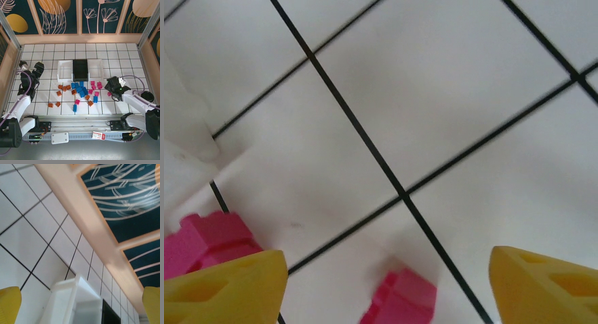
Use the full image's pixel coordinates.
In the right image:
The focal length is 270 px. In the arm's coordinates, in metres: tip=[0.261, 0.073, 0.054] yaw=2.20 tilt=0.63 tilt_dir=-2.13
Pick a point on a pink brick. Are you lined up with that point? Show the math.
Pink brick: at (401, 297)
Going straight down, the gripper lands at: (409, 241)
Offset right in the picture ≈ 0.000 m
Offset up in the picture ≈ -0.019 m
Picture right, in the arm's axes = (cos(yaw), sin(yaw)) = (cos(2.20), sin(2.20)) = (-0.589, 0.808)
Picture up, in the arm's axes = (-sin(yaw), cos(yaw)) = (-0.808, -0.589)
Move = offset right · picture right + offset up · picture up = 0.000 · (-0.589, 0.808) + (-0.019) · (-0.808, -0.589) = (0.015, 0.011) m
Target = tip + move = (0.261, 0.073) + (0.015, 0.011) = (0.276, 0.084) m
Distance to move = √(0.015² + 0.011²) = 0.019 m
Lined up (within 0.02 m)? 0.019 < 0.02, so yes
